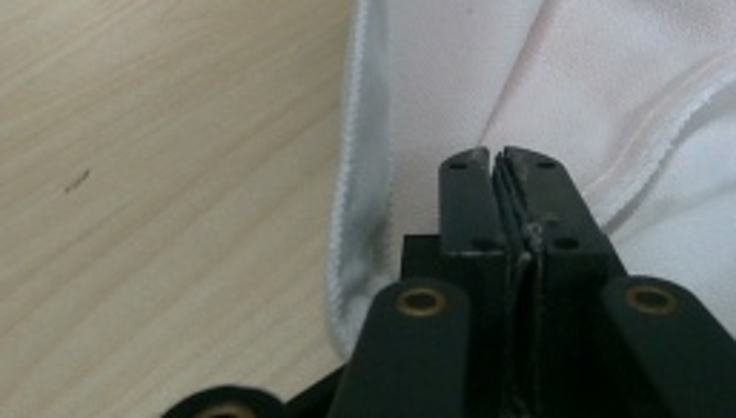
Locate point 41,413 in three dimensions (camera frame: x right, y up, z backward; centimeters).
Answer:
(-8.7, -5.5, -18.5)

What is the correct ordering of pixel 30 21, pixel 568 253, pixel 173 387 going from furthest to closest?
pixel 30 21, pixel 173 387, pixel 568 253

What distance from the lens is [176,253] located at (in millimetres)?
197

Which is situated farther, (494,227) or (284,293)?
(284,293)

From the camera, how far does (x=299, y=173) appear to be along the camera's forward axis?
0.668 ft

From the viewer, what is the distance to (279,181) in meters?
0.203

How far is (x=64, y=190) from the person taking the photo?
20.8cm

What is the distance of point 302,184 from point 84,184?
0.068 meters

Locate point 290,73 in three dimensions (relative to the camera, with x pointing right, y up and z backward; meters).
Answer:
(-0.026, 0.047, -0.217)

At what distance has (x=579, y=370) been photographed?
0.078 meters

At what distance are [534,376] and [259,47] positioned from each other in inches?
6.79

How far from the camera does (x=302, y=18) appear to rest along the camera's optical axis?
0.225 meters

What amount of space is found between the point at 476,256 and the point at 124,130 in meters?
0.167

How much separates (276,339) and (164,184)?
0.062m

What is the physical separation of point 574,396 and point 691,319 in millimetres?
21

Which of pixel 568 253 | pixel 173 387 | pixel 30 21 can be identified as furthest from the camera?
pixel 30 21

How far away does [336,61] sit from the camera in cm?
21.8

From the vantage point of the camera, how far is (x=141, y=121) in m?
0.214

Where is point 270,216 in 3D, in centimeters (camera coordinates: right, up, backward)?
(-2.9, -0.2, -19.9)

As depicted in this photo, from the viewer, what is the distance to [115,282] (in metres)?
0.196

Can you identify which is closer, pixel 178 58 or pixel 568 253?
pixel 568 253

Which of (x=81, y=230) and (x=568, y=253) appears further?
(x=81, y=230)

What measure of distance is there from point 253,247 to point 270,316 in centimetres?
2.2
